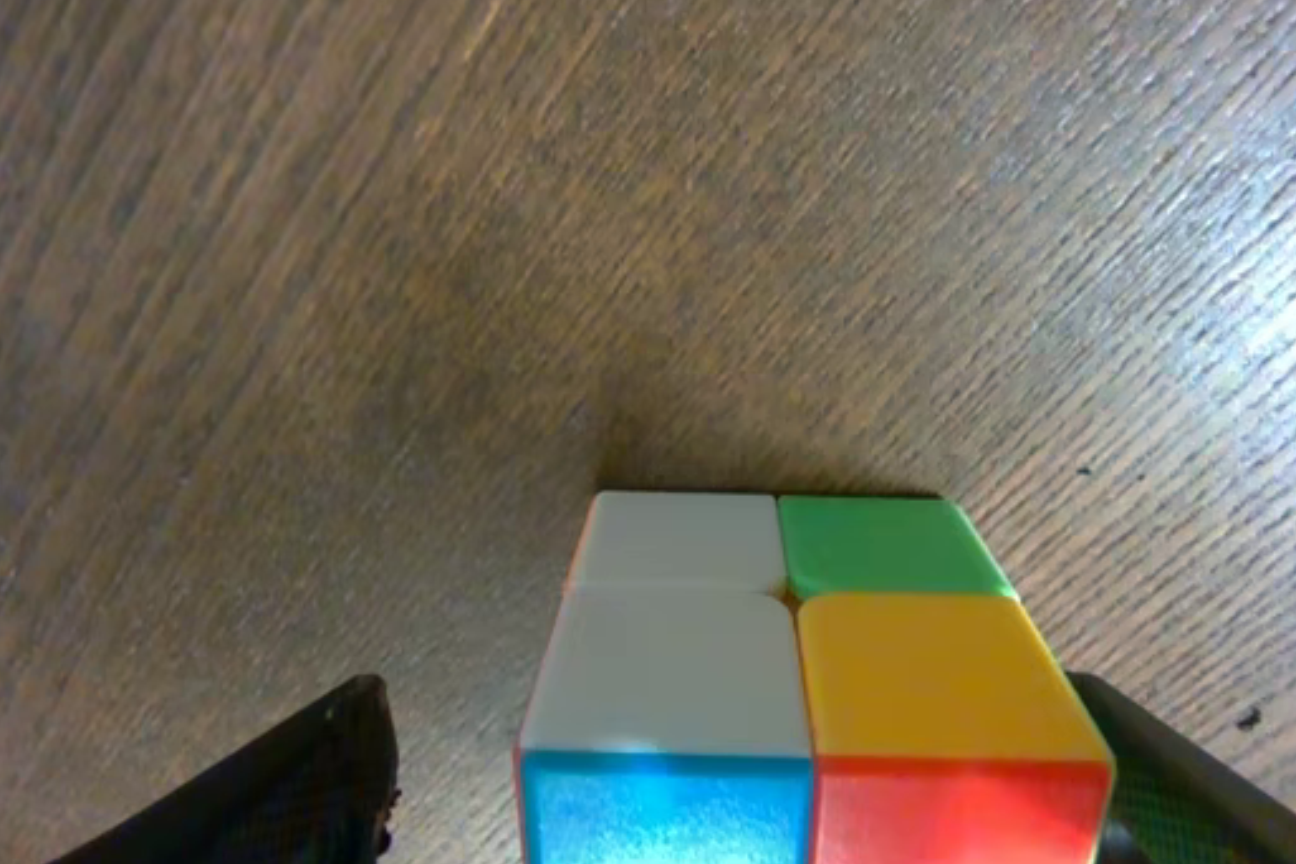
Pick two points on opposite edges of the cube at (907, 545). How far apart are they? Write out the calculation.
Physical size ≈ 2.4 cm
Edges: (784, 547), (984, 544)
Size in pixels = √((984 − 784)² + (547 − 544)²) = 200 px
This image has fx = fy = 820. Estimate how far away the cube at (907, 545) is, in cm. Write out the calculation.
Distance = focal length × physical size / size in pixels = 820 × 2.4 / 200 = 9.8 cm
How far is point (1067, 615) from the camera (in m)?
0.119
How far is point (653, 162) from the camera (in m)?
0.098
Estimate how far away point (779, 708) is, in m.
0.071
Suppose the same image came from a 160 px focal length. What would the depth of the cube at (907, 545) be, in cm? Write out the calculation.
Distance = focal length × physical size / size in pixels = 160 × 2.4 / 200 = 1.9 cm
